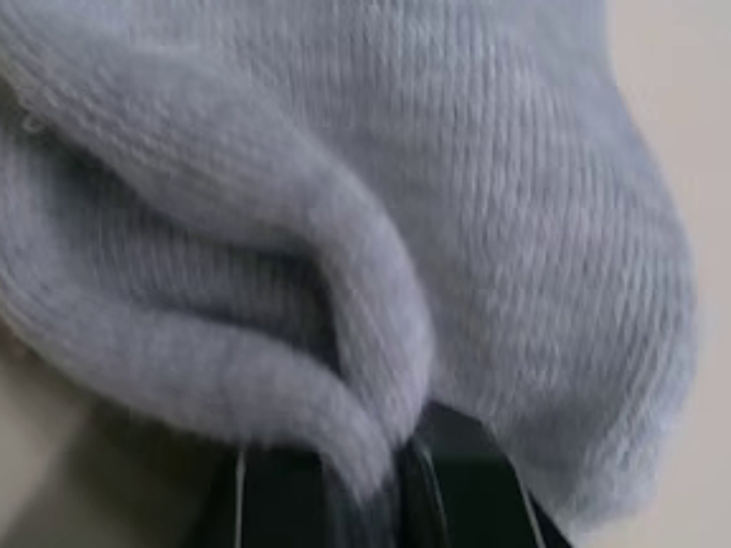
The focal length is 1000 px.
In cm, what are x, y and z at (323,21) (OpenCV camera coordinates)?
(-0.4, -2.5, 10.1)

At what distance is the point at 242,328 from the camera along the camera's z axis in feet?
0.271

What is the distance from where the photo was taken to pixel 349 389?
81 mm

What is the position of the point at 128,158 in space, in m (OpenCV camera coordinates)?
(-0.020, -0.010, 0.084)

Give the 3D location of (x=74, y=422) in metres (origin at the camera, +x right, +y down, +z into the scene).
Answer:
(-0.027, 0.014, 0.090)

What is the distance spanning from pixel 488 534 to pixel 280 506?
0.014m

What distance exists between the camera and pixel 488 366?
9.1cm

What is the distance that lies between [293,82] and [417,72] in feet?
0.040

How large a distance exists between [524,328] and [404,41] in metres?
0.030

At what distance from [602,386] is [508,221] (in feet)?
0.057

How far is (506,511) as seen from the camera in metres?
0.070

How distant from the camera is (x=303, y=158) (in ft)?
0.280

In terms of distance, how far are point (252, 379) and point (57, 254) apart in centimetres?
2.1

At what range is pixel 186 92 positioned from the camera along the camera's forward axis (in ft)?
0.281

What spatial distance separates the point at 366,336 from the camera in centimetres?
8.2

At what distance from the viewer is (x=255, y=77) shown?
0.098 metres

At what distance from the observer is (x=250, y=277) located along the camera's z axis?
0.086 m

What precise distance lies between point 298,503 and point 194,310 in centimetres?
2.3
